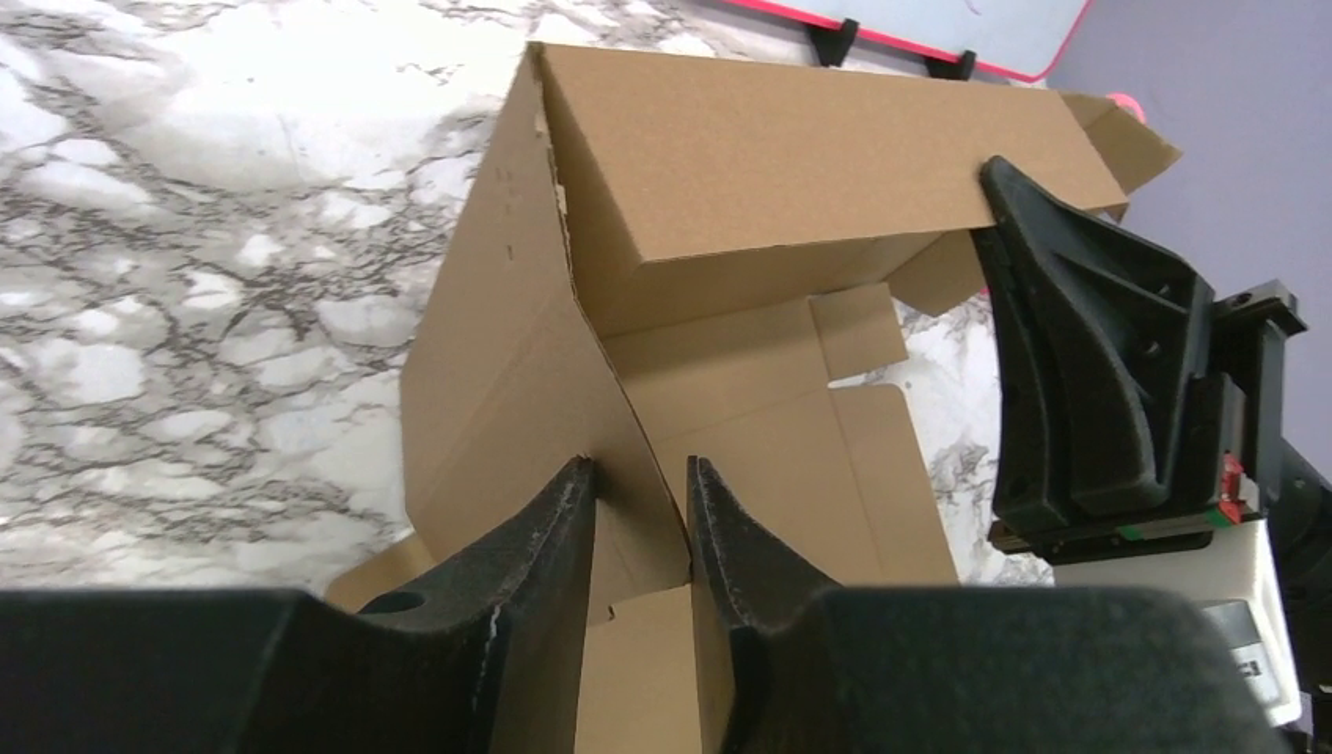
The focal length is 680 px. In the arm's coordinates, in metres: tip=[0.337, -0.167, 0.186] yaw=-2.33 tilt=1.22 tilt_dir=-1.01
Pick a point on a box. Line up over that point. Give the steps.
Box: at (718, 203)
Spot straight below the gripper: (639, 470)
Error right in the picture ≈ 0.012 m
Error up in the picture ≈ 0.063 m
Picture right, in the arm's axes = (cos(yaw), sin(yaw)) = (cos(-2.33), sin(-2.33)) = (-0.688, -0.725)
Picture up, in the arm's axes = (-sin(yaw), cos(yaw)) = (0.725, -0.688)
Move = error right × picture right + error up × picture up = 0.012 × (-0.688, -0.725) + 0.063 × (0.725, -0.688) = (0.037, -0.052) m
Target = tip + move = (0.337, -0.167) + (0.037, -0.052) = (0.374, -0.219) m
Distance to move = √(0.037² + (-0.052)²) = 0.064 m
Lined up before moving (within 0.02 m)? 0.064 ≥ 0.02, so no
